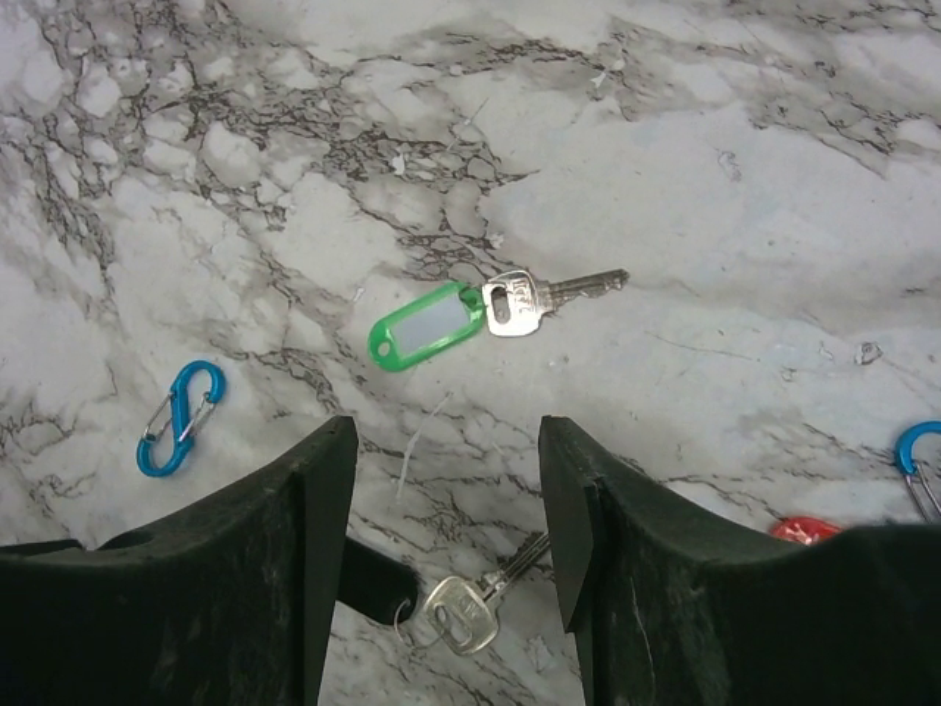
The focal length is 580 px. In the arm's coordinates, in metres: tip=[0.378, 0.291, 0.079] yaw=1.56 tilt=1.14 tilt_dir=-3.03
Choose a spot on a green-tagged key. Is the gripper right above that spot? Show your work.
Green-tagged key: pixel (443, 316)
Going straight down, the gripper lands at: (494, 446)
Gap right in the picture ≈ -0.019 m
Gap up in the picture ≈ 0.049 m
Picture right, in the arm's axes = (cos(yaw), sin(yaw)) = (cos(1.56), sin(1.56)) = (0.011, 1.000)
Picture up, in the arm's axes = (-sin(yaw), cos(yaw)) = (-1.000, 0.011)
Move = gap right × picture right + gap up × picture up = -0.019 × (0.011, 1.000) + 0.049 × (-1.000, 0.011) = (-0.049, -0.018) m
Goal = tip + move = (0.378, 0.291) + (-0.049, -0.018) = (0.329, 0.273) m
Length of the move = √((-0.049)² + (-0.018)²) = 0.052 m
Lined up (within 0.02 m)? 0.052 ≥ 0.02, so no
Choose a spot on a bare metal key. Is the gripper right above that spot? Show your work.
Bare metal key: pixel (518, 300)
Going straight down, the gripper lands at: (494, 446)
Gap right in the picture ≈ 0.010 m
Gap up in the picture ≈ 0.053 m
Picture right, in the arm's axes = (cos(yaw), sin(yaw)) = (cos(1.56), sin(1.56)) = (0.011, 1.000)
Picture up, in the arm's axes = (-sin(yaw), cos(yaw)) = (-1.000, 0.011)
Move = gap right × picture right + gap up × picture up = 0.010 × (0.011, 1.000) + 0.053 × (-1.000, 0.011) = (-0.053, 0.011) m
Goal = tip + move = (0.378, 0.291) + (-0.053, 0.011) = (0.325, 0.302) m
Length of the move = √((-0.053)² + 0.011²) = 0.054 m
Lined up (within 0.02 m)? 0.054 ≥ 0.02, so no
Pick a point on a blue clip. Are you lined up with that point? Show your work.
Blue clip: pixel (184, 427)
Going straight down, the gripper lands at: (494, 446)
Gap right in the picture ≈ -0.131 m
Gap up in the picture ≈ 0.012 m
Picture right, in the arm's axes = (cos(yaw), sin(yaw)) = (cos(1.56), sin(1.56)) = (0.011, 1.000)
Picture up, in the arm's axes = (-sin(yaw), cos(yaw)) = (-1.000, 0.011)
Move = gap right × picture right + gap up × picture up = -0.131 × (0.011, 1.000) + 0.012 × (-1.000, 0.011) = (-0.013, -0.131) m
Goal = tip + move = (0.378, 0.291) + (-0.013, -0.131) = (0.365, 0.160) m
Length of the move = √((-0.013)² + (-0.131)²) = 0.132 m
Lined up (within 0.02 m)? 0.132 ≥ 0.02, so no
